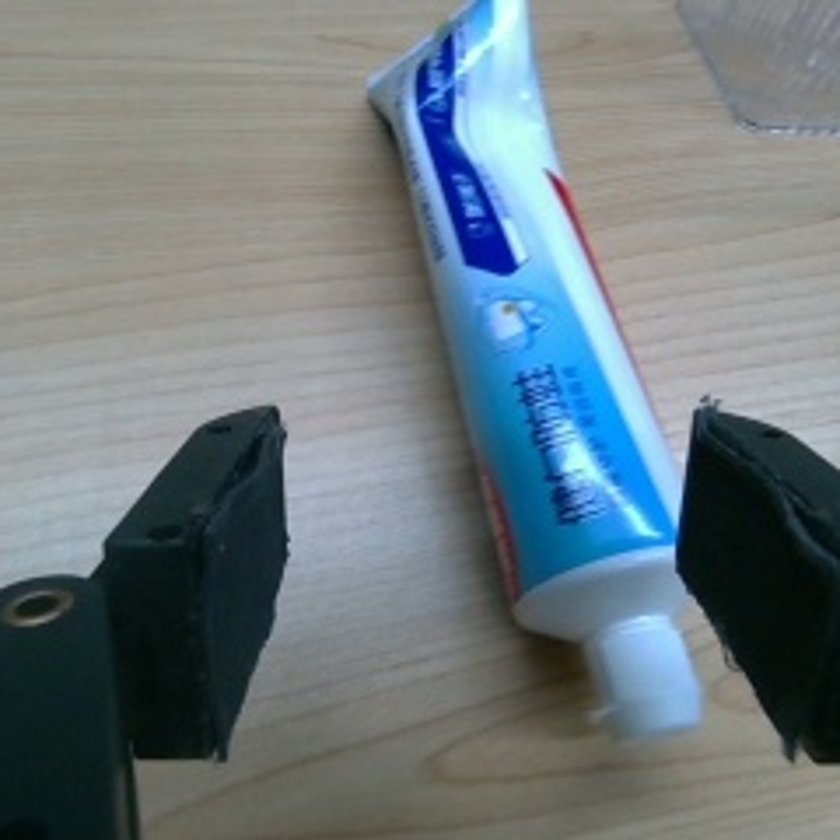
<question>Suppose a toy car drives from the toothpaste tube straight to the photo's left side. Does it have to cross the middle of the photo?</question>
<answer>yes</answer>
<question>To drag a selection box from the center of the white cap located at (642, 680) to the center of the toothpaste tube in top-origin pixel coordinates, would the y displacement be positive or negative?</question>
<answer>negative</answer>
